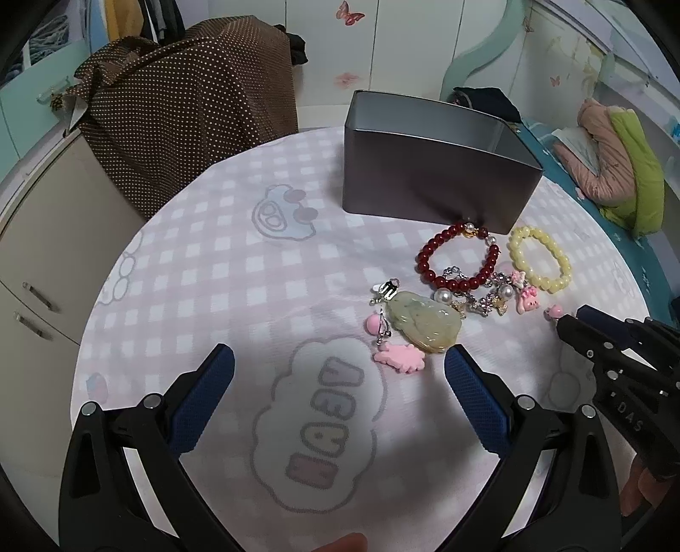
So how far away from us is the point at [194, 163] in this picture?
1: 1078 mm
2: 521 mm
2

What's the depth of the point at [470, 150] in this frame?
1: 62 mm
2: 132 mm
2

Depth to the point at [272, 199], please.
1: 735 mm
2: 199 mm
3: 103 mm
4: 382 mm
2

how far past the point at [367, 413] is the point at [452, 227], depth-wise
1: 30 mm
2: 63 mm
2

